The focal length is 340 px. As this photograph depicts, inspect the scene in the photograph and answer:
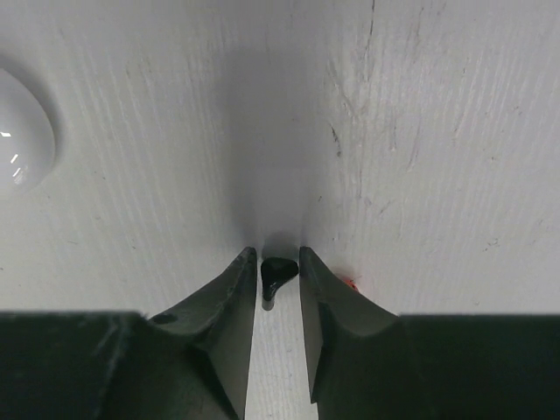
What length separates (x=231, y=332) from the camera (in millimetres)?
67

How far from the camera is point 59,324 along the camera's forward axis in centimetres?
3.3

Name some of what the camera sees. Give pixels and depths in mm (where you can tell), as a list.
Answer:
- black earbud [276,276]: 149 mm
- red earbud [348,282]

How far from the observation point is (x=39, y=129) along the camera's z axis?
0.370ft

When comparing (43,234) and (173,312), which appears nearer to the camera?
(173,312)

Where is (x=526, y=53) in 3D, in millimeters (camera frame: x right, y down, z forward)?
(81, -52, 111)

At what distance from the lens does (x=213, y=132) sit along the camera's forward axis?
4.90 inches

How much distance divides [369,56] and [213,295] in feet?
0.294

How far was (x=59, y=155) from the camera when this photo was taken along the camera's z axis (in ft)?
0.421

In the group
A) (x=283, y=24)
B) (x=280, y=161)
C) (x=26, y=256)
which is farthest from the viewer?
(x=26, y=256)

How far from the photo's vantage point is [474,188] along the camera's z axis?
0.136 metres

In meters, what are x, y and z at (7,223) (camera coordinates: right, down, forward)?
(-0.117, 0.005, 0.144)

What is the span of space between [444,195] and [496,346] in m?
0.116

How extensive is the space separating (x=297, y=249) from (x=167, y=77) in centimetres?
8.5

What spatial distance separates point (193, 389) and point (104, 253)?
0.119m

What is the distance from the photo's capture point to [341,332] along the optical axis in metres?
0.059

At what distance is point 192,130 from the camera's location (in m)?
0.124

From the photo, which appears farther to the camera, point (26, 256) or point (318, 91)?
point (26, 256)
